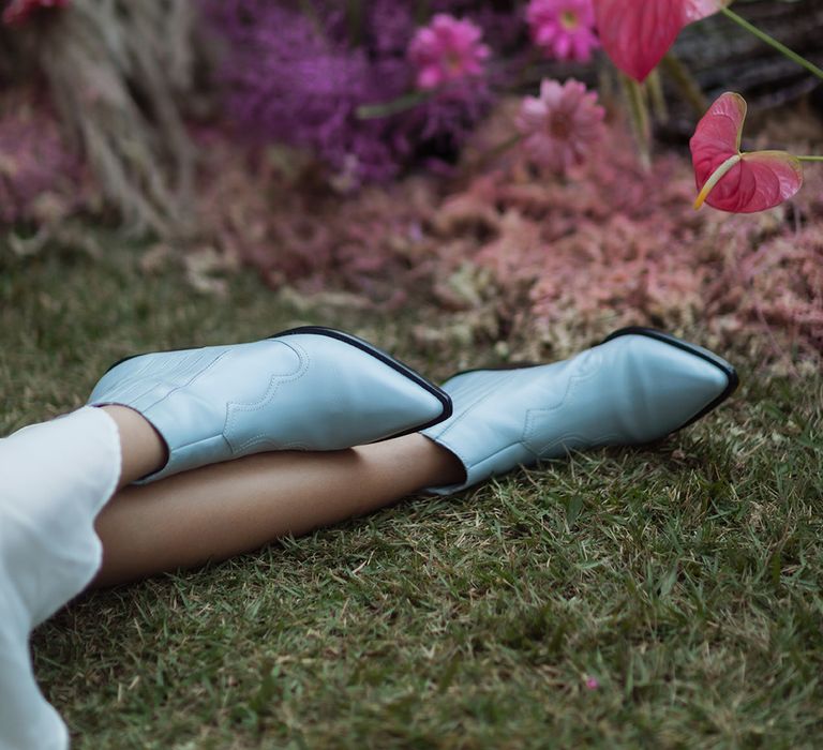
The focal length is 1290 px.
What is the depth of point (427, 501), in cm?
119.8
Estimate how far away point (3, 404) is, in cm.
140.2
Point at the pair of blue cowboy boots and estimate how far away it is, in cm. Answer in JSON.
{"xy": [405, 402], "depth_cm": 110.2}
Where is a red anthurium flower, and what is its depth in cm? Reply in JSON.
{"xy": [737, 166], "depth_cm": 111.4}
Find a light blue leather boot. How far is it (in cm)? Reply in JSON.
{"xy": [272, 398], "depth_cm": 109.5}
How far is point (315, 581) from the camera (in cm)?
110.4
